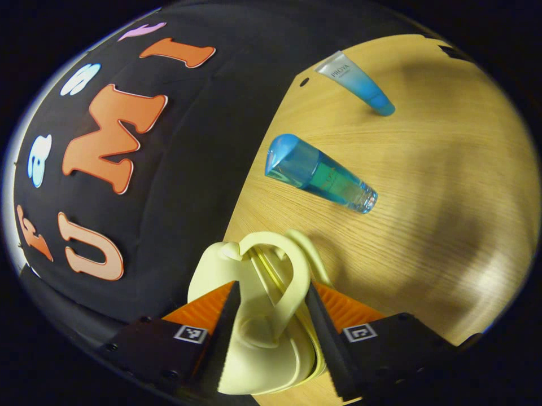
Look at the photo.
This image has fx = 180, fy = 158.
Query: closer to camera: the surface at (134, 132) or the surface at (352, 261)? Reply in plain English.
Result: Of the two, the surface at (134, 132) and the surface at (352, 261), the one nearest the camera is the surface at (352, 261).
Query: Looking at this photo, what's the depth of the surface at (284, 209)? Reply in plain English.
Result: The range from the camera to the surface at (284, 209) is 40.1 cm.
Query: Which is closer to the camera if you compare the surface at (157, 295) and the surface at (224, 72)? Reply in plain English.
Result: Looking at the surface at (157, 295) and the surface at (224, 72), what sits nearer the lens is the surface at (224, 72).
Query: how far away is the surface at (160, 247) from the surface at (352, 261)
Reply in plain English.
Result: The estimated distance from the surface at (160, 247) to the surface at (352, 261) is 62.4 cm.
Query: So how much further back is the surface at (160, 247) than the surface at (147, 153), then? Reply in plain English.
Result: Relative to the surface at (147, 153), the surface at (160, 247) is further back by 10.3 cm.
Query: How far from the surface at (147, 153) is the surface at (284, 209)? Reply in plain English.
Result: The real-world distance between the surface at (284, 209) and the surface at (147, 153) is approximately 46.5 cm.
Query: Say how far the surface at (134, 132) is from the surface at (157, 295). Reply in plain English.
Result: The actual distance between the surface at (134, 132) and the surface at (157, 295) is close to 73.1 cm.
